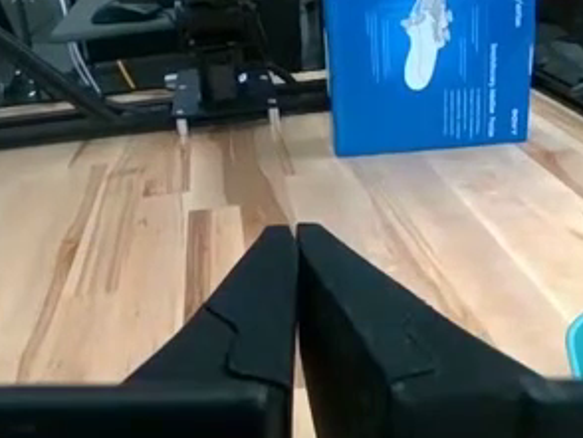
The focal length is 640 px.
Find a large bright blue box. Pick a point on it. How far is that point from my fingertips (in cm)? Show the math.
Where the fingertips would meet: at (299, 247), depth ≈ 10.9 cm
Large bright blue box: at (431, 22), depth ≈ 57.3 cm
Forward = object depth − fingertip depth = 57.3 − 10.9 = 46.4 cm
Right of the fingertips ≈ 16.3 cm
Down from the fingertips ≈ -12.2 cm
Straight-line distance = √(forward² + right² + down²) = √(46.4² + 16.3² + (-12.2)²) = 50.7 cm
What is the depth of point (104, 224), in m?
0.542
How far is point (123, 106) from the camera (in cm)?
76.8
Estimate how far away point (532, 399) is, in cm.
3.7
